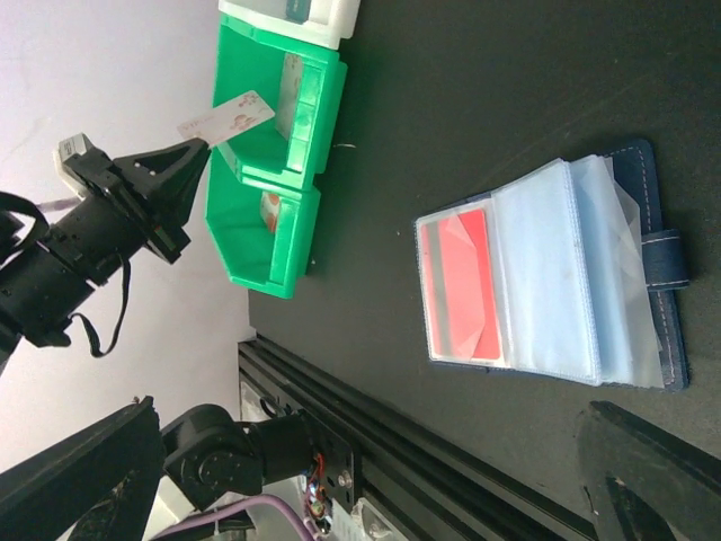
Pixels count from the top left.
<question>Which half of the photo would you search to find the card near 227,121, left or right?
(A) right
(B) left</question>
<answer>B</answer>
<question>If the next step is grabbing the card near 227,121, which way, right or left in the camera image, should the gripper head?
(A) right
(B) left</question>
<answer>B</answer>
